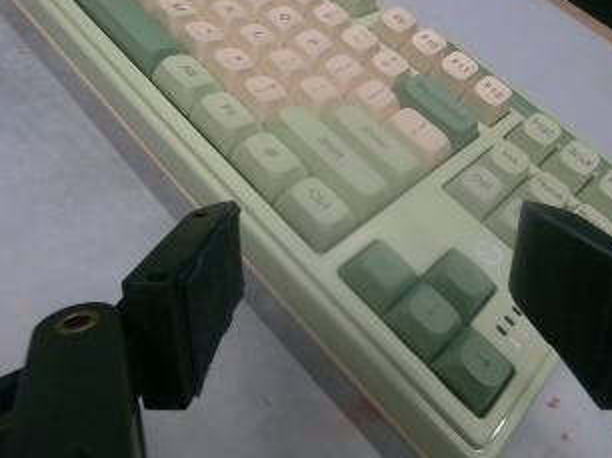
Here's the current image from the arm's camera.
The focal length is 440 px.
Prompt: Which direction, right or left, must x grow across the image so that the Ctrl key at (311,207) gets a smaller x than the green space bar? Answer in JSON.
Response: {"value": "left"}

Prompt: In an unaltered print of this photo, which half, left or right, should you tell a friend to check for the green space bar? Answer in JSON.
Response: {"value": "left"}

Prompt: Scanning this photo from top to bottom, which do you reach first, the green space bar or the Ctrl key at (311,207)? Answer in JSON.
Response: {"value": "the green space bar"}

